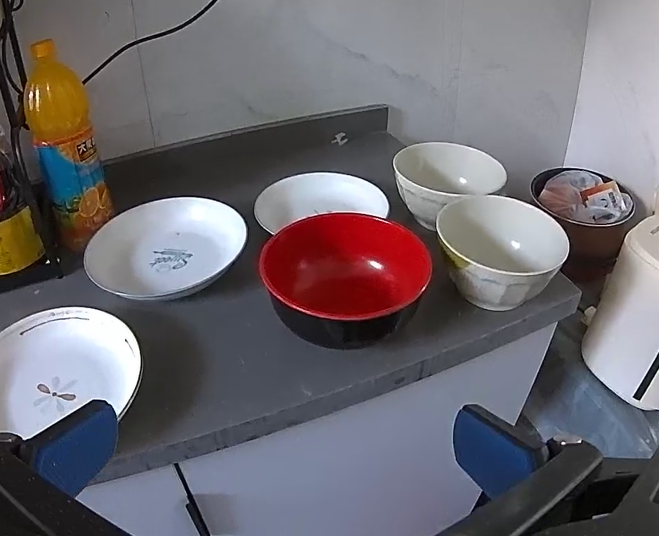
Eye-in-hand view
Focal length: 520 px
Query: Is the camera closer to point (67, 529) than to point (565, 75)? (yes/no)
Result: Yes.
Query: Is point (379, 136) nearer to the camera than the red bowl at pixel (345, 276), or the other way round?
Result: The red bowl at pixel (345, 276) is closer to the camera.
Query: Work out how far the red bowl at pixel (345, 276) is from point (350, 475). Use centimetres.
Result: I'd say 25.2 centimeters.
Query: the depth at point (166, 158) in centimetres?
Result: 79.3 centimeters from the camera.
Query: In this picture, how far from the camera is point (133, 152) in centimetres?
Result: The camera is 77.6 centimeters from point (133, 152).
